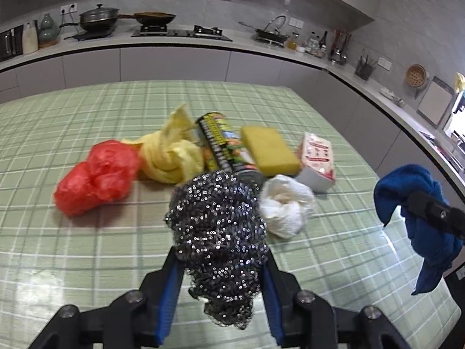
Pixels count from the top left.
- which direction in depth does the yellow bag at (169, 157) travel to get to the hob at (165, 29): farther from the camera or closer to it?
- farther
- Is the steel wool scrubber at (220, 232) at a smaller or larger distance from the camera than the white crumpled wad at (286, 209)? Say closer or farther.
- closer
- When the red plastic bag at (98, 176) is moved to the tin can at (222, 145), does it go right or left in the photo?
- right
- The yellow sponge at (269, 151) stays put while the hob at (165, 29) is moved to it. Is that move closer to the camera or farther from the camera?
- closer
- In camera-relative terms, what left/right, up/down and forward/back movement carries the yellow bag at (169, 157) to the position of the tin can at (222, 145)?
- right by 5.7 centimeters / up by 1.5 centimeters / forward by 1.4 centimeters
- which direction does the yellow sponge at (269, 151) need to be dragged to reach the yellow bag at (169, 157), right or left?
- left
